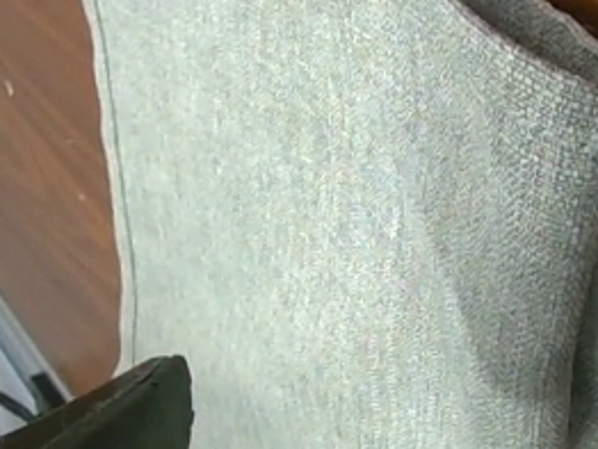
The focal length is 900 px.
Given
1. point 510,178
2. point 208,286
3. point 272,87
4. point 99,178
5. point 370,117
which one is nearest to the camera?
point 510,178

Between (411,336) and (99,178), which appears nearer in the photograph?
(411,336)

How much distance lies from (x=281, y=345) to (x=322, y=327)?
0.03 metres

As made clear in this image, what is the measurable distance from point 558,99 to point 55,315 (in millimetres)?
487

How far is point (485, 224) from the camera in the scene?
147 millimetres

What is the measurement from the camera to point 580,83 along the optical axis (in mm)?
120

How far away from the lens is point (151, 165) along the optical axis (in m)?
0.33

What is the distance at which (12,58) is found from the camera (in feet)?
1.52

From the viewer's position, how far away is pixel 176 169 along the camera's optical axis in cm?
30.7

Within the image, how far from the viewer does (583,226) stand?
0.421 ft

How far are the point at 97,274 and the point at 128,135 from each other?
0.14 metres

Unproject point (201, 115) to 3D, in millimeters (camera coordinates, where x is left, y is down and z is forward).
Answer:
(28, -32, 276)

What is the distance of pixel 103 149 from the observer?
38.2 centimetres

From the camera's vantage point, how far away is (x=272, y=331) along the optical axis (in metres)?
0.28

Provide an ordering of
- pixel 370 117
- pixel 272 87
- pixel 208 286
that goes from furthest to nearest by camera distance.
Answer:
1. pixel 208 286
2. pixel 272 87
3. pixel 370 117

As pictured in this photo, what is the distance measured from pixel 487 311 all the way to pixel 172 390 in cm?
5.4

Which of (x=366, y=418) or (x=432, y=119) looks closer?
(x=432, y=119)

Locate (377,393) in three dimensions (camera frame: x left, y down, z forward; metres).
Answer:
(-0.020, 0.042, 0.224)

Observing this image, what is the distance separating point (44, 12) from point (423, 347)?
0.26 metres

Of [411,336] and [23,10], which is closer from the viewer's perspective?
[411,336]

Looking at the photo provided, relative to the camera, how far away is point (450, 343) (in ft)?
0.60

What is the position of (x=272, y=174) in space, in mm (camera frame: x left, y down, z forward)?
(6, -13, 247)

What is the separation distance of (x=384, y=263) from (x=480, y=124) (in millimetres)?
68
